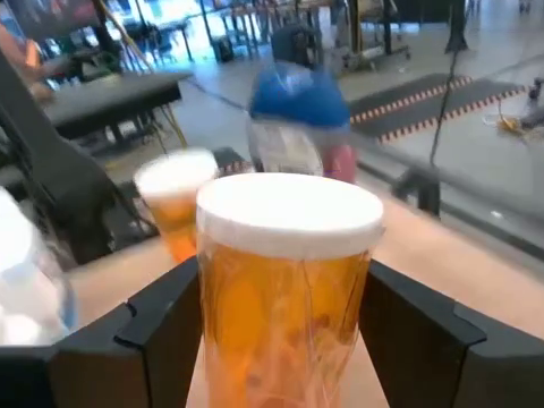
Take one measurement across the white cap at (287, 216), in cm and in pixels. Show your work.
Real size ≈ 4.4 cm
Edges: (197, 216), (382, 216)
Size in pixels = 382 − 197 = 185 px
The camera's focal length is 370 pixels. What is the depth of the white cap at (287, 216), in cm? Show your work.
Distance = focal length × real size ÷ size in pixels = 370 × 4.4 ÷ 185 = 8.8 cm
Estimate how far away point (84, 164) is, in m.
0.432
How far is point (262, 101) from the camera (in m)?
0.221
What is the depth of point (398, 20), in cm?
439.4
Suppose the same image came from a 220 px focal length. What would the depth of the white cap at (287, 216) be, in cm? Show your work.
Distance = focal length × real size ÷ size in pixels = 220 × 4.4 ÷ 185 = 5.2 cm
